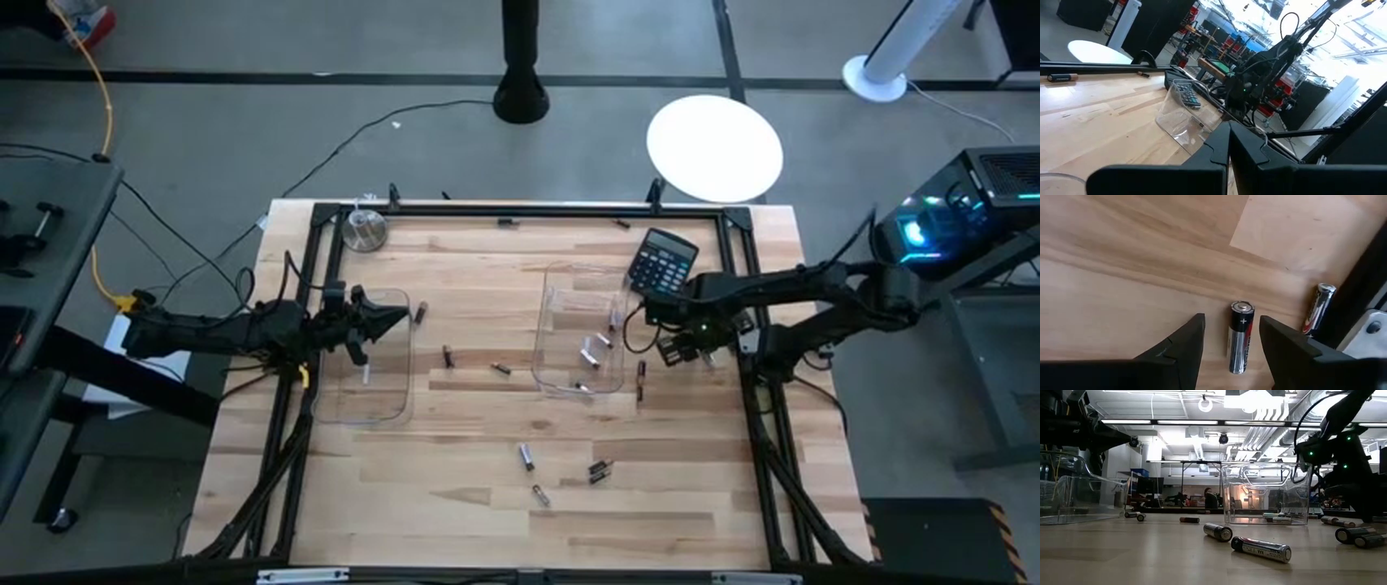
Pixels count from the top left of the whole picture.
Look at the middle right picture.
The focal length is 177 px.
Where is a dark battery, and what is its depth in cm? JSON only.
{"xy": [1240, 337], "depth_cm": 10.8}
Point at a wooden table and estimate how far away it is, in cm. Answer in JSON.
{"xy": [1121, 276], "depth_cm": 8.4}
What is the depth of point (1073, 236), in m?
0.072
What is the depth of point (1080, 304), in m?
0.084
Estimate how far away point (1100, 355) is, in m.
0.101
